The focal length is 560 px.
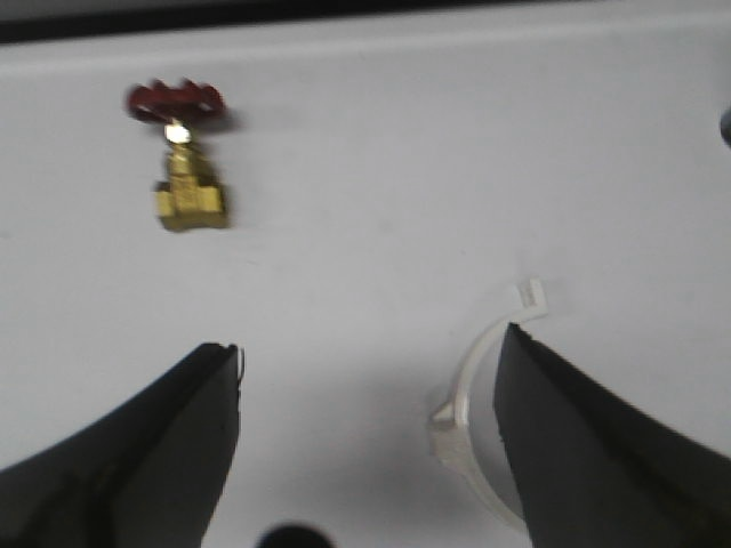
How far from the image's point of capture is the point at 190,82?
288 mm

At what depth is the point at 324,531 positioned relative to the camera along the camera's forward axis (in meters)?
0.282

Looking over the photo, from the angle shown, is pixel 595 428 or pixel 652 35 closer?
pixel 595 428

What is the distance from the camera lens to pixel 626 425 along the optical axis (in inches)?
3.16

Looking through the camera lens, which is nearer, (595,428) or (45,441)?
(595,428)

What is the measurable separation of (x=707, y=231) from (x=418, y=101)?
0.184 meters

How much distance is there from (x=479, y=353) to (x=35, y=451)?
23.1cm

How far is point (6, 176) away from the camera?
0.321m

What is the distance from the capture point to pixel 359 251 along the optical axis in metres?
0.318

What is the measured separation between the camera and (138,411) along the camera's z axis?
8.6 centimetres

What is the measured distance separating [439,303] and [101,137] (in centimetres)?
21.7

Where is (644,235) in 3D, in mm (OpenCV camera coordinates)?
(160, -7, 324)

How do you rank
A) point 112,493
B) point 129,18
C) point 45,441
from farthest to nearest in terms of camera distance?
1. point 129,18
2. point 45,441
3. point 112,493

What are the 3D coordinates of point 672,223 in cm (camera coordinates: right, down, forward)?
(17.7, -1.5, 32.7)

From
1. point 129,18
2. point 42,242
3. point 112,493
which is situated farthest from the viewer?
point 129,18

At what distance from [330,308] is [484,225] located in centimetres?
10.1

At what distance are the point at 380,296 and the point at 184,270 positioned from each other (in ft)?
0.361

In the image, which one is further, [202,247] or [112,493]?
[202,247]

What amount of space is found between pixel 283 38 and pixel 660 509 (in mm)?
334

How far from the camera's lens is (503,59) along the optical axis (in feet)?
1.143

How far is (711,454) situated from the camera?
0.240ft

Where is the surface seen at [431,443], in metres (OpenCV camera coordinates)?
(0.034, 0.102, 0.293)

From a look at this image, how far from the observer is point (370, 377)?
0.986 ft
